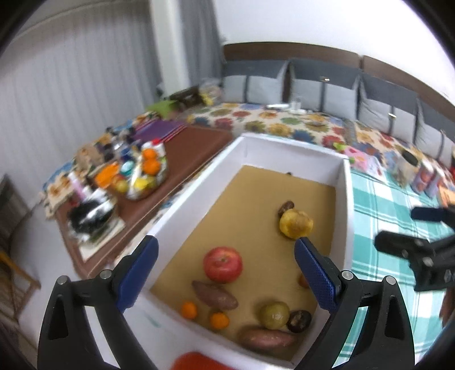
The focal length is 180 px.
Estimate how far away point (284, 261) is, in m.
0.30
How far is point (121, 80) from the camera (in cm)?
200.1
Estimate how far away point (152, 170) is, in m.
0.60
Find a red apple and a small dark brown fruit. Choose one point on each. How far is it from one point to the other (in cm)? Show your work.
Red apple: pixel (223, 266), depth ≈ 26.2 cm
Small dark brown fruit: pixel (288, 203), depth ≈ 39.1 cm
Gap in the image plane ≈ 17.4 cm
Depth gap = 39.1 - 26.2 = 12.9 cm
Distance = √(gap in the image plane² + depth gap²) = √(17.4² + 12.9²) = 21.7 cm
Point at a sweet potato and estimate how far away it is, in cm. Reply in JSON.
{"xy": [212, 294], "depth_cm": 24.2}
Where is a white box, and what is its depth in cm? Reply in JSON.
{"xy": [312, 162], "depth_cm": 43.7}
